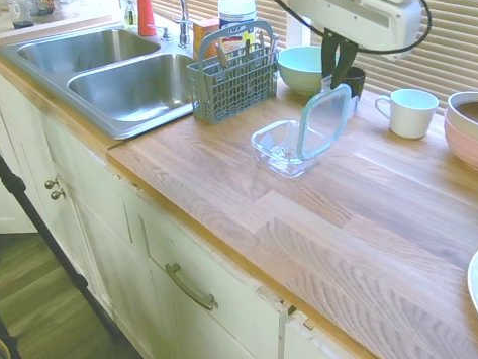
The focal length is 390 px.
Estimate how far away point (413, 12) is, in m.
0.47
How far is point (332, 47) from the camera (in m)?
0.58
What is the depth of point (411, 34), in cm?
48.5
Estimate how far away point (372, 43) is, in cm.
52.0
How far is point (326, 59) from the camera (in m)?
0.60
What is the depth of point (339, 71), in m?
0.59
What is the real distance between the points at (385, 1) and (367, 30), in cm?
5.3
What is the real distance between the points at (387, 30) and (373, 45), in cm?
3.0
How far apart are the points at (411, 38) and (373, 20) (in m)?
0.05
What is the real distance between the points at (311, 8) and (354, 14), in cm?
7.2
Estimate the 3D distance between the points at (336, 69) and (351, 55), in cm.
3.4
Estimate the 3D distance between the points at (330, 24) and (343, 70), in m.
0.07
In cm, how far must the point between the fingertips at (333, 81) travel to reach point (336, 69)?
3.3
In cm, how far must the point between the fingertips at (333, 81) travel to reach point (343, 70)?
3.7
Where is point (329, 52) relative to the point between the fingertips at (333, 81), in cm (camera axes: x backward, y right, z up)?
3.6, -1.2, 4.0
